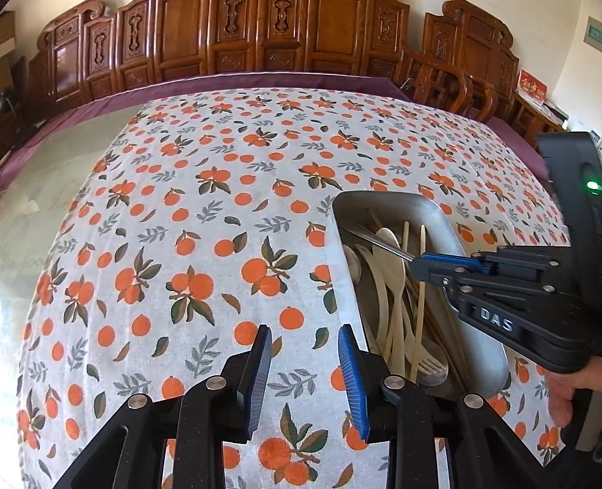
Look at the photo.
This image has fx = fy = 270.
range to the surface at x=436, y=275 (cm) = 16.8
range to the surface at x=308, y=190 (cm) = 32.8
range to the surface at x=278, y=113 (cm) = 46.9
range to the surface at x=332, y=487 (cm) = 13.5
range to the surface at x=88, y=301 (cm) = 20.9
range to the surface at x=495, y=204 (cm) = 37.1
